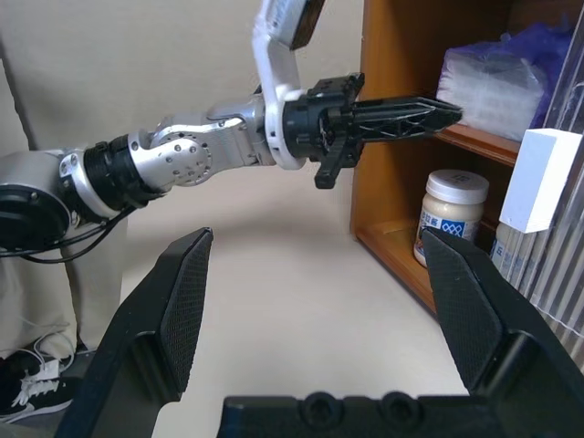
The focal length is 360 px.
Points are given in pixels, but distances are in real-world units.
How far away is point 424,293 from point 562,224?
14.6 cm

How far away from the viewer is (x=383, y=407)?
6.1 cm

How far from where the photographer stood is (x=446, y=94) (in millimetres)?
300

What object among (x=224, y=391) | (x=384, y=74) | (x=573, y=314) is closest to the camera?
(x=573, y=314)

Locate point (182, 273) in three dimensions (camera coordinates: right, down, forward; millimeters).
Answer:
(-24, 13, 83)

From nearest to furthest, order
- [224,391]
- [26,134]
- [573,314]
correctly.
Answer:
[573,314]
[224,391]
[26,134]

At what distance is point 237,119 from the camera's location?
278 mm

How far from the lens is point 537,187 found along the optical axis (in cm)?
19.0

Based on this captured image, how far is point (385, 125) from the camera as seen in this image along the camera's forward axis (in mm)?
240

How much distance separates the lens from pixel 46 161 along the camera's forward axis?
292 millimetres

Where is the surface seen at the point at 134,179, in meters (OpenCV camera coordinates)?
(-0.127, -0.032, 0.295)

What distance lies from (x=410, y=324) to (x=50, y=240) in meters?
0.319

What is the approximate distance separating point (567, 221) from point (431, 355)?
0.151 m

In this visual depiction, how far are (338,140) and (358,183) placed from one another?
0.496 feet

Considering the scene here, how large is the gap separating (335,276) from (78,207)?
0.254m

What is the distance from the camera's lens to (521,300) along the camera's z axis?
72 millimetres

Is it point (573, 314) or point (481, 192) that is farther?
point (481, 192)

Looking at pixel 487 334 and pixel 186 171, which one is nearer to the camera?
pixel 487 334

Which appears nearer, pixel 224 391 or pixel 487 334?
pixel 487 334

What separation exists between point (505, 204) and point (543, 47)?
0.416 ft

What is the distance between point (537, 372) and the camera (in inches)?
2.55

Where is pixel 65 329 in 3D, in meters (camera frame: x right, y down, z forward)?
(-0.703, 0.352, 1.115)

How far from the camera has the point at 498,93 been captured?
259 mm
